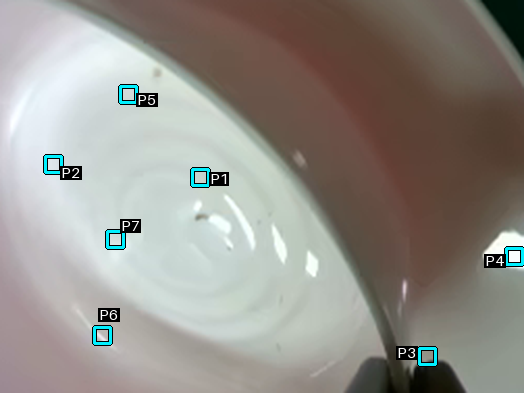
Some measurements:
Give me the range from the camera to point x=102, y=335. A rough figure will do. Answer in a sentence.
Point x=102, y=335 sits about 163 mm away.

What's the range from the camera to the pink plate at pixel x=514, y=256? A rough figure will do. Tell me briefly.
About 109 mm from the camera.

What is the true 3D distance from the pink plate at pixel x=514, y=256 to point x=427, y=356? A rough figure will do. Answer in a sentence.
My estimate is 28 mm.

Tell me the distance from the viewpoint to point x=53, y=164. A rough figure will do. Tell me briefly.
Approximately 151 mm.

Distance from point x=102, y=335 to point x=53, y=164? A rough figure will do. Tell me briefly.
Just about 40 mm.

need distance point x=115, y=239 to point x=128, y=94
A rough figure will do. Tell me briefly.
Just about 34 mm.

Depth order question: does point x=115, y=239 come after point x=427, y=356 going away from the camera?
yes

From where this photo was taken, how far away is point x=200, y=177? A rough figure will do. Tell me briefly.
137 mm from the camera.

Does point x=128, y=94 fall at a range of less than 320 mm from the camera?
yes

